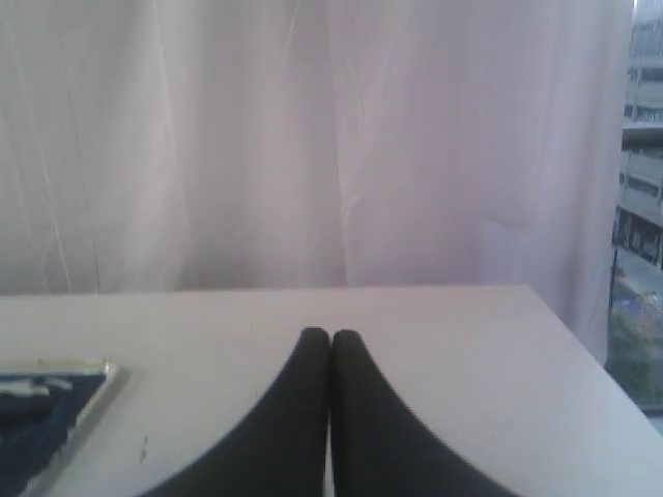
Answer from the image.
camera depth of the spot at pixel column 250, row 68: 60.9cm.
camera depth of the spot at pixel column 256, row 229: 67.6cm.
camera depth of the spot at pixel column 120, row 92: 61.8cm.
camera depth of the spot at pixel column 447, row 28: 59.4cm.
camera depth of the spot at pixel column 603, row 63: 60.7cm.
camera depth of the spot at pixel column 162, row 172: 65.1cm.
